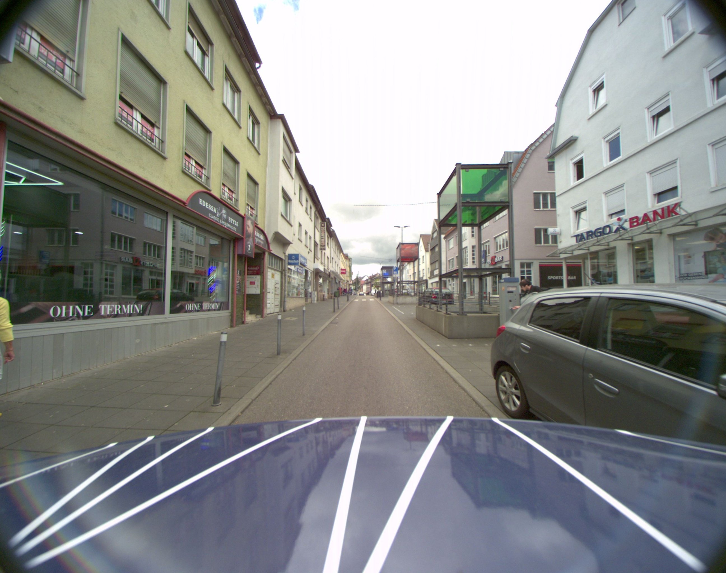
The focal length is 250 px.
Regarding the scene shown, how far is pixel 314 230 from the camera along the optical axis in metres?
23.7

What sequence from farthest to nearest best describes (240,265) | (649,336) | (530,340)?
1. (240,265)
2. (530,340)
3. (649,336)

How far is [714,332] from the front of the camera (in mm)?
1368

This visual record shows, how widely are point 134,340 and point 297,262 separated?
1023 centimetres

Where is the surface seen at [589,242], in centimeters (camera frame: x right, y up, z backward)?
(1238, 256, -1401)

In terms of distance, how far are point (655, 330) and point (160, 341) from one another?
7.77 metres

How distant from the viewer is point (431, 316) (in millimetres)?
8992

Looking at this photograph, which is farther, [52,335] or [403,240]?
[403,240]

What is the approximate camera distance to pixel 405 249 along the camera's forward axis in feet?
77.3

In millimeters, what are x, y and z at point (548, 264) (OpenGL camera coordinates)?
(15237, 2072, -21092)

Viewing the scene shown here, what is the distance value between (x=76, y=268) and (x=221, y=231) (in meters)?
6.53

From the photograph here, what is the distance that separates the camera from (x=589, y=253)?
14.0 meters

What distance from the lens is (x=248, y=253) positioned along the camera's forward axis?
933 cm

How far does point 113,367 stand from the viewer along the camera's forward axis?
15.5 feet

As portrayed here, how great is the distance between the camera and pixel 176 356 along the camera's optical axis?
583cm

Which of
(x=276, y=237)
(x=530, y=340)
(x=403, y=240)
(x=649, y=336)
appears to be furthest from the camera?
(x=403, y=240)

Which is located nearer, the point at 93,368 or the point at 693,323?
the point at 693,323

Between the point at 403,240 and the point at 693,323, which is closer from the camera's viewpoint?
the point at 693,323

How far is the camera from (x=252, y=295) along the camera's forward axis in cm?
1136

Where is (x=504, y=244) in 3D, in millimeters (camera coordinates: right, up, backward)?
(14072, 4472, -25572)

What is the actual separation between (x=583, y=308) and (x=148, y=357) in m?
7.52

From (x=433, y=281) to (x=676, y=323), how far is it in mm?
46754

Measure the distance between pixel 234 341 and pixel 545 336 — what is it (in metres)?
7.52
